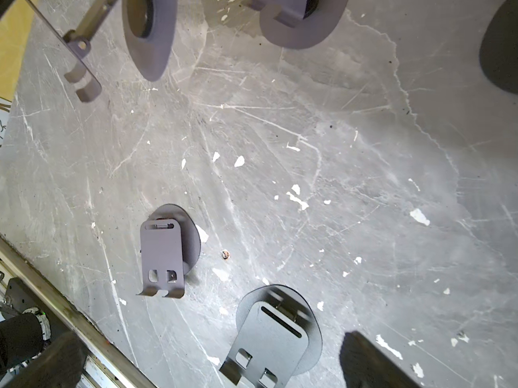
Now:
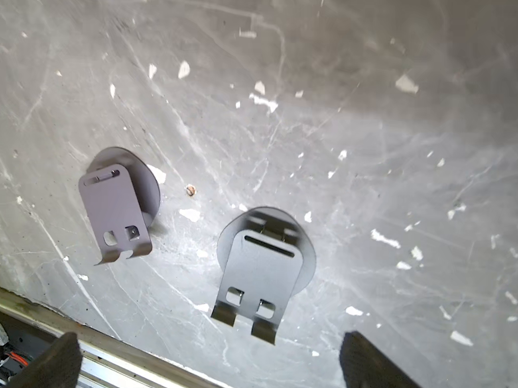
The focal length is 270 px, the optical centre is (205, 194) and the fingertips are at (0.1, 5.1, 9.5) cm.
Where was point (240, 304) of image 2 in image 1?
[247, 367]
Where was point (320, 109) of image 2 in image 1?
[343, 217]
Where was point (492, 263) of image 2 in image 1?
out of view
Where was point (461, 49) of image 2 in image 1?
[469, 200]
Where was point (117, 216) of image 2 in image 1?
[163, 260]
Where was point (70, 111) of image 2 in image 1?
[149, 170]
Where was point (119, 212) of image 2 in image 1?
[165, 257]
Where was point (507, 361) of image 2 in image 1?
out of view
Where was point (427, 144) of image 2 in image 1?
[434, 271]
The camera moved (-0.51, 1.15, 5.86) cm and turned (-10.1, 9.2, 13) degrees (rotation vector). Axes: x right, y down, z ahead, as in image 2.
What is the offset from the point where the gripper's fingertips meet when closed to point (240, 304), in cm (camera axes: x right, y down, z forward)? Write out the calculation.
In image 1: (247, 367)
Lens distortion: small
Without the rotation = (247, 367) rotated by (10.1, -9.2, -13) degrees = (231, 296)
Disparity in x = 231 − 240 = -9 px, too small to triangulate
Depth by eye ≈ 24.1 cm
Right of the camera ≈ 3.2 cm
Down from the camera ≈ 9.2 cm
Offset = (right, down, depth) − fingertips = (3.2, 9.2, 24.1) − (0.1, 5.1, 9.5) = (3.1, 4.1, 14.6) cm
If I closed now, would that point be between the fingertips? no
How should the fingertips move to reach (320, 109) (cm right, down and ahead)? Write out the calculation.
In image 1: (343, 217)
Lens distortion: small, but non-square pixels can throw off triangulation
Depth by eye ≈ 20.8 cm
Right of the camera ≈ 8.8 cm
Down from the camera ≈ -6.1 cm
Offset = (right, down, depth) − fingertips = (8.8, -6.1, 20.8) − (0.1, 5.1, 9.5) = (8.7, -11.2, 11.3) cm
If I closed now, would that point be between the fingertips? no
